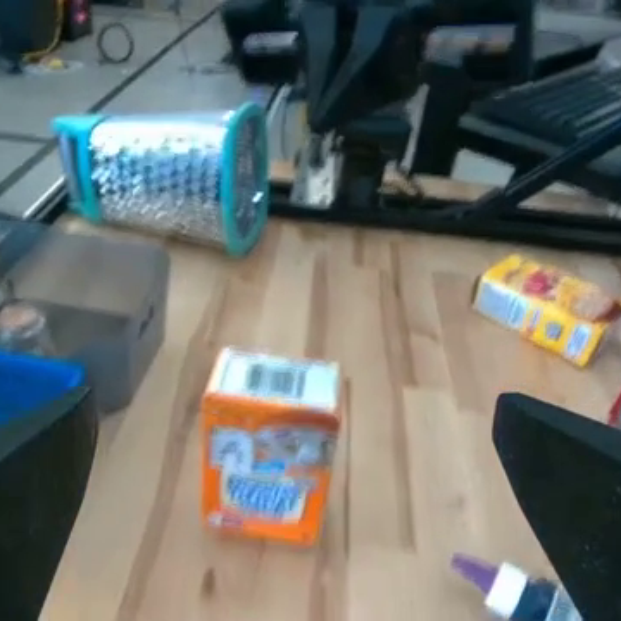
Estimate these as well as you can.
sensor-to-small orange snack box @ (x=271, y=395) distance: 286mm.
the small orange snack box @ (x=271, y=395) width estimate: 70mm.
